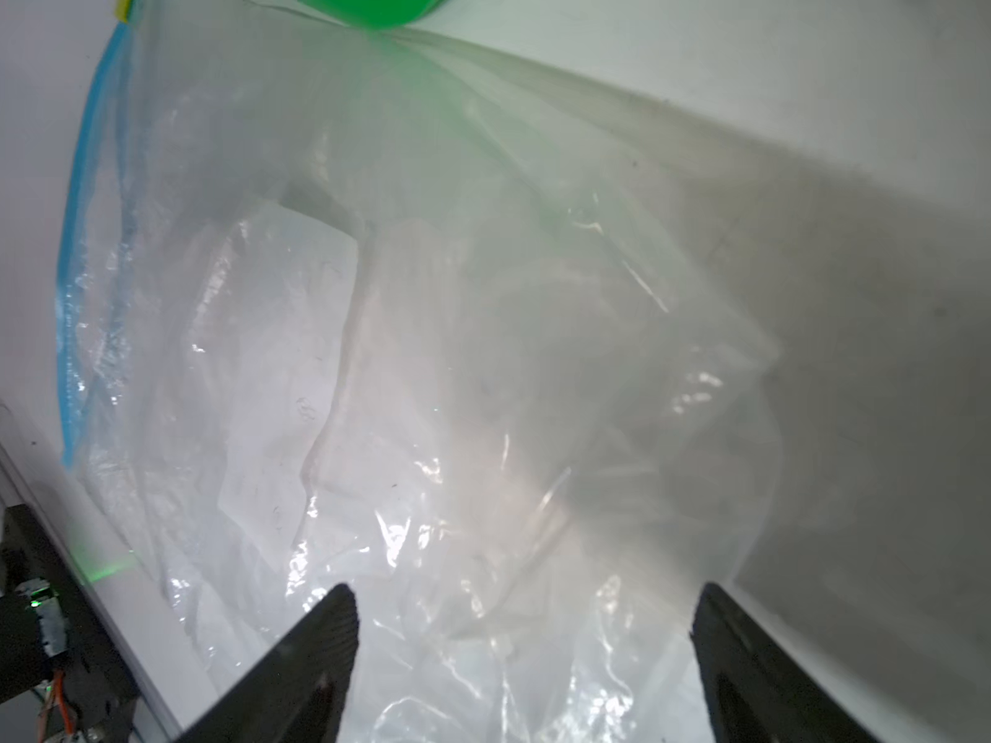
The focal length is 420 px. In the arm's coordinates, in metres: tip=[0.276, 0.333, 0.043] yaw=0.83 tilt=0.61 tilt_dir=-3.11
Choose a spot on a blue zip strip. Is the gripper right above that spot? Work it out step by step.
Blue zip strip: at (67, 258)
Going straight down, the gripper lands at: (575, 542)
Offset right in the image ≈ -0.348 m
Offset up in the image ≈ 0.108 m
Image right, in the arm's axes = (cos(yaw), sin(yaw)) = (cos(0.83), sin(0.83)) = (0.675, 0.738)
Image up, in the arm's axes = (-sin(yaw), cos(yaw)) = (-0.738, 0.675)
Move = offset right · image right + offset up · image up = -0.348 · (0.675, 0.738) + 0.108 · (-0.738, 0.675) = (-0.315, -0.184) m
New position = tip + move = (0.276, 0.333) + (-0.315, -0.184) = (-0.039, 0.149) m
Length of the move = √((-0.315)² + (-0.184)²) = 0.365 m
Lined up (within 0.02 m)? 0.365 ≥ 0.02, so no
